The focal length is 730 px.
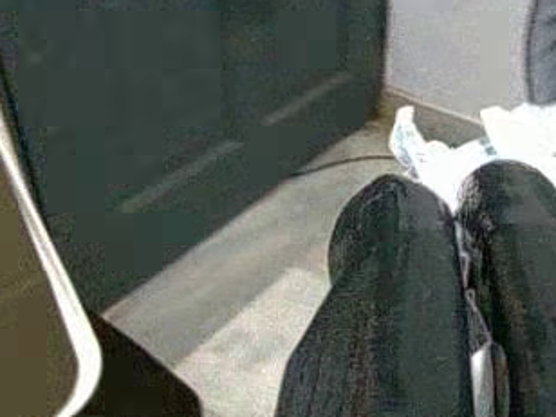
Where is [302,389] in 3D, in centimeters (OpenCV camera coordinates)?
(0.2, 1.6, 6.7)

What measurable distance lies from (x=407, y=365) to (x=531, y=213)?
27 millimetres

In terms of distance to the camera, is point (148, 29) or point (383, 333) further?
point (148, 29)

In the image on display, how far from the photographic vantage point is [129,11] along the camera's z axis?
97.6 centimetres

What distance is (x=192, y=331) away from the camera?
3.681ft

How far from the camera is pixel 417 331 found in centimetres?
6.4

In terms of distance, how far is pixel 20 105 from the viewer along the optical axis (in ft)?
3.007

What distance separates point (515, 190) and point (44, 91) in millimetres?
911

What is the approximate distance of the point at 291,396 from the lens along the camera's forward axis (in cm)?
6.8

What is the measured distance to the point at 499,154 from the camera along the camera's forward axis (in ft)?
0.327

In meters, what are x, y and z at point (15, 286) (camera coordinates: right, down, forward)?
(-0.126, 0.037, 0.385)

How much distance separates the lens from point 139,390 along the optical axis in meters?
0.540

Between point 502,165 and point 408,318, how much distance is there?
36mm

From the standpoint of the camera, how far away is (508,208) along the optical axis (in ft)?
0.266

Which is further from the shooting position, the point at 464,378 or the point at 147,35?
the point at 147,35

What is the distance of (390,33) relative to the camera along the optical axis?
1428 mm

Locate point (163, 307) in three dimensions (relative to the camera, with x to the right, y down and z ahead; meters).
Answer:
(-0.168, 0.148, 1.163)

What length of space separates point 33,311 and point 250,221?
2.990ft

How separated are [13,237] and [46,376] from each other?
0.078 metres

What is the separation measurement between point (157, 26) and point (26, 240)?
690 millimetres
